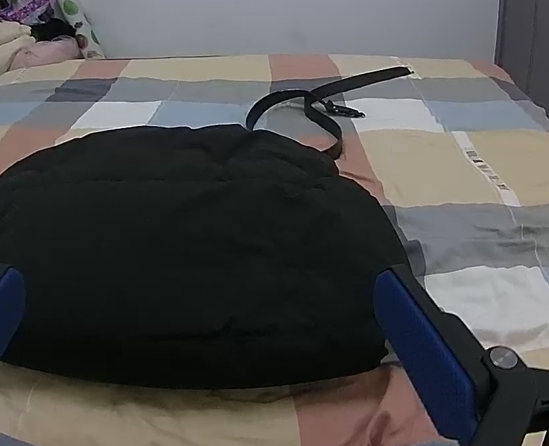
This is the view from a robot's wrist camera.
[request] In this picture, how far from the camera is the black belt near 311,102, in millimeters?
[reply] Its depth is about 901 millimeters.
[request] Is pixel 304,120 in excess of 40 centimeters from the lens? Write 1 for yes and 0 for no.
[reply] 1
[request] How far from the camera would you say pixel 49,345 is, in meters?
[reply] 0.322 meters from the camera.
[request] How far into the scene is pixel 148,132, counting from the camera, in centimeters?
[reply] Close to 51.0 centimeters.
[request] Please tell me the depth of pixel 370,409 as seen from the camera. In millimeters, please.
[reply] It's roughly 350 millimeters from the lens.
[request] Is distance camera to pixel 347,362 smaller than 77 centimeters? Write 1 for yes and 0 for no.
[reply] 1
